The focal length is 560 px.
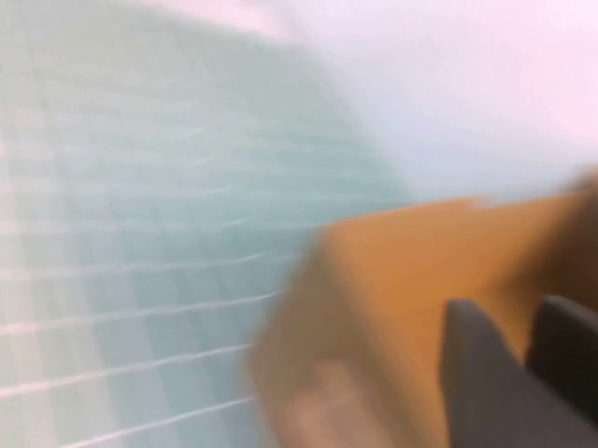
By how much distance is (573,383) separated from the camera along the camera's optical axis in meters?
0.10

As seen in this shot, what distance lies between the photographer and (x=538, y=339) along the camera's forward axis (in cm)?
11.4

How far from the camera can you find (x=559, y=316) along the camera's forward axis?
0.347 ft

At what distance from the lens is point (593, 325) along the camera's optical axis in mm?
100

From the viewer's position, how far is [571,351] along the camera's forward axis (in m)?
0.10

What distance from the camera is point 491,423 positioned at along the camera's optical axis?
2.87 inches

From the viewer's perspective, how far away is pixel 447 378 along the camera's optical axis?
11.4 cm

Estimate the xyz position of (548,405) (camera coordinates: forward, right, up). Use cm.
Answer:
(7.7, 3.5, -2.4)

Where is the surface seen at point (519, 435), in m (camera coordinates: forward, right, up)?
(0.070, 0.028, -0.025)

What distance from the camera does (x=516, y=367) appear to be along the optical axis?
8.7cm

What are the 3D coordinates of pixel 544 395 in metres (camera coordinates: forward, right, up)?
(0.080, 0.035, -0.023)

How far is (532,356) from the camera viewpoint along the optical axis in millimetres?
117
